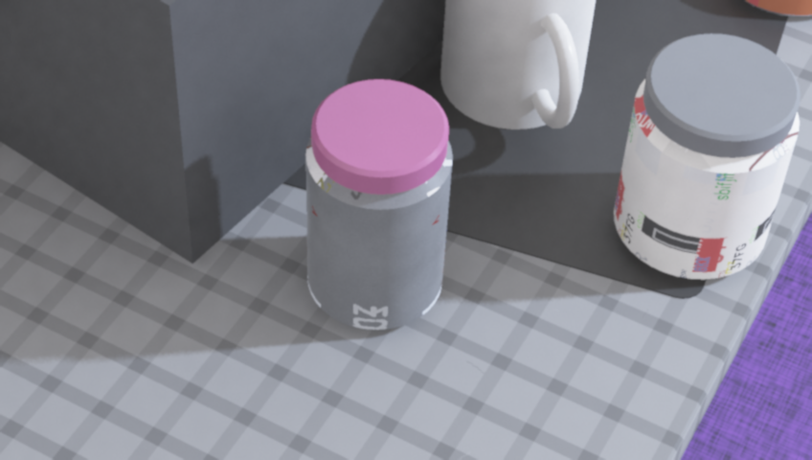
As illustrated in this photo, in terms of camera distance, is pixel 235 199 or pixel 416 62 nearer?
pixel 235 199

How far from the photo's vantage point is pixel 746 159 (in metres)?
0.79

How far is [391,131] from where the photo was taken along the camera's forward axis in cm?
75.6

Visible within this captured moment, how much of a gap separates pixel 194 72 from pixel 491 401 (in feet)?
0.68

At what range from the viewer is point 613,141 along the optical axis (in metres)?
0.91

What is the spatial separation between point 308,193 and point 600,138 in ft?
0.67

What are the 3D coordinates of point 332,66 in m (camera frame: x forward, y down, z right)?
(0.868, -0.083, -0.037)

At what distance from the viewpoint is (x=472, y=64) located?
89.3 cm

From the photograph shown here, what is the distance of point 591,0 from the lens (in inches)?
34.46

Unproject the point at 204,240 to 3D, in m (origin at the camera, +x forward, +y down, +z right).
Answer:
(0.844, 0.005, -0.100)

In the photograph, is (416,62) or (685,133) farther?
(416,62)

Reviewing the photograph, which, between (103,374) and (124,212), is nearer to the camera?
(103,374)

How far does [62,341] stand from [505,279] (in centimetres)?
21.9

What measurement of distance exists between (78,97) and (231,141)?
0.08m

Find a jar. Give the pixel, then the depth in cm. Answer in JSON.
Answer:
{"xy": [377, 203], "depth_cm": 75.2}

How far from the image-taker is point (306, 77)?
0.85m

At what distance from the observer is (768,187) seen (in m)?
0.81

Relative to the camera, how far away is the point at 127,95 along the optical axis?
0.79 metres
